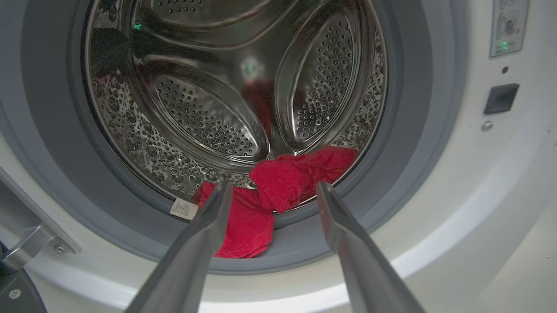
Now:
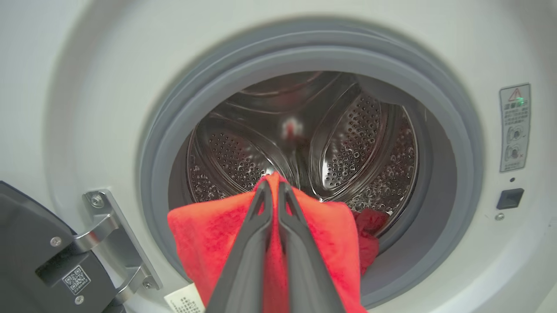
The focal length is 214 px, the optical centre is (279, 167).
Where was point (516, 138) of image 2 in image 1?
[512, 2]
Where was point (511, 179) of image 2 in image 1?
[504, 69]
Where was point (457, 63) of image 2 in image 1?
out of view
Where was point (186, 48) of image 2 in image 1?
out of view
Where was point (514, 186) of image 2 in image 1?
[507, 80]
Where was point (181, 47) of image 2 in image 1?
out of view
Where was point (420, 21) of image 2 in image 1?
out of view
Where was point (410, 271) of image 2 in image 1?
[374, 206]
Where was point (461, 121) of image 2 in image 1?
out of view
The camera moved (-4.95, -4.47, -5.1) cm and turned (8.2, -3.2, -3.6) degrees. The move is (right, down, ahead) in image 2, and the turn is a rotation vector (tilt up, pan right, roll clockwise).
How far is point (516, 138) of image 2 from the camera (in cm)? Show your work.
Same point in image 1: (512, 2)
Lens distortion: too large to triangulate
Depth by eye ≈ 15.9 cm
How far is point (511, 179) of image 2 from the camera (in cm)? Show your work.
Same point in image 1: (504, 69)
Lens distortion: too large to triangulate
Depth by eye ≈ 17.6 cm
